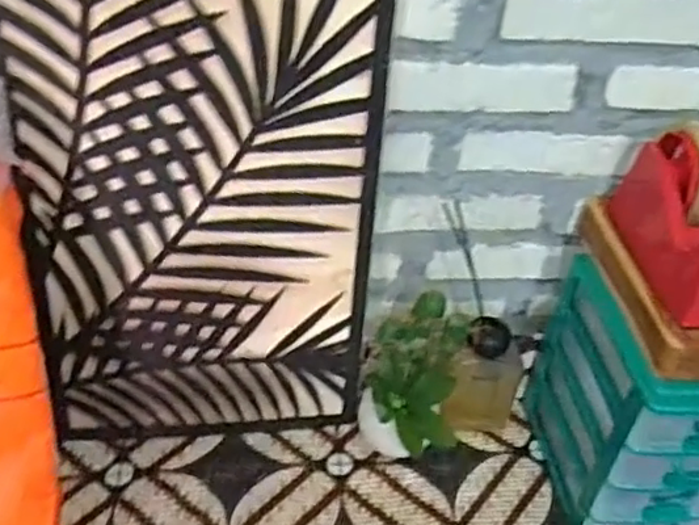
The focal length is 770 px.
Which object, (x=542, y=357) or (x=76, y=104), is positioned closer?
(x=76, y=104)

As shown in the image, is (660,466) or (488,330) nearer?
(660,466)

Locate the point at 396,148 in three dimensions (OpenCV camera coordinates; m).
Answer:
(0.041, -0.099, 0.671)

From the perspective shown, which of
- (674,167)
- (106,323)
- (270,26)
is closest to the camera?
(270,26)

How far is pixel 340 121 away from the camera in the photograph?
0.623 m

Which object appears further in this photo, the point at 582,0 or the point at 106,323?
the point at 106,323

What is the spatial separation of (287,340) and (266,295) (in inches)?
2.18

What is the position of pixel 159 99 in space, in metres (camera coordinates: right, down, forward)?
(-0.146, -0.125, 0.590)

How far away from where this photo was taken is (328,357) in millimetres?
755

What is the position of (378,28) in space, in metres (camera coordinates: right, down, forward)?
(0.022, -0.177, 0.581)

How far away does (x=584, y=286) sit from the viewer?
2.315 feet

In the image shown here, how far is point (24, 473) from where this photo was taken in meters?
0.621

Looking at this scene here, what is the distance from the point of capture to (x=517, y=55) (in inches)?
24.96

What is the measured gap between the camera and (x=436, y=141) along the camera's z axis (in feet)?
2.215

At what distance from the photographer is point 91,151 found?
1.991ft

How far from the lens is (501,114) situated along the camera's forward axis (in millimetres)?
667

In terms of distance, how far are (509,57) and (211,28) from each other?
0.244m

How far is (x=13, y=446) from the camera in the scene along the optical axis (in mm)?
610

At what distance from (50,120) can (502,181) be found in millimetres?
392

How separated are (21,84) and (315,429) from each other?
429 millimetres

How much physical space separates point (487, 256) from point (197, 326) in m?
0.293

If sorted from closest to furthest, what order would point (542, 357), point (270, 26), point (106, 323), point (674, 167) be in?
1. point (270, 26)
2. point (674, 167)
3. point (106, 323)
4. point (542, 357)

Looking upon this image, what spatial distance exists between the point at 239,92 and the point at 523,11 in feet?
0.773
